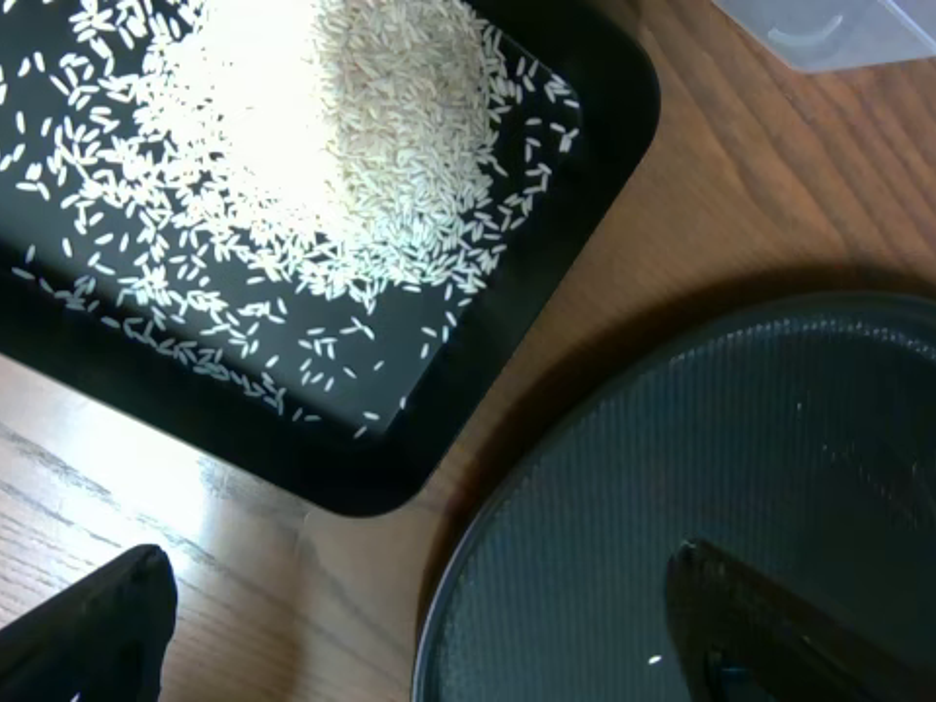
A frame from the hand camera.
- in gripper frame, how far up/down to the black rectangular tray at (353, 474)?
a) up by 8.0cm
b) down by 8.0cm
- b) down by 8.0cm
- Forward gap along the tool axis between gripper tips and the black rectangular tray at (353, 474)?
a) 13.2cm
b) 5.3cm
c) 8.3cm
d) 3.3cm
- a) 13.2cm
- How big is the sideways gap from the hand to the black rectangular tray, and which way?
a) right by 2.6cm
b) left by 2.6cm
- b) left by 2.6cm
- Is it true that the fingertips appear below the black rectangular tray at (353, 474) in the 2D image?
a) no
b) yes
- b) yes
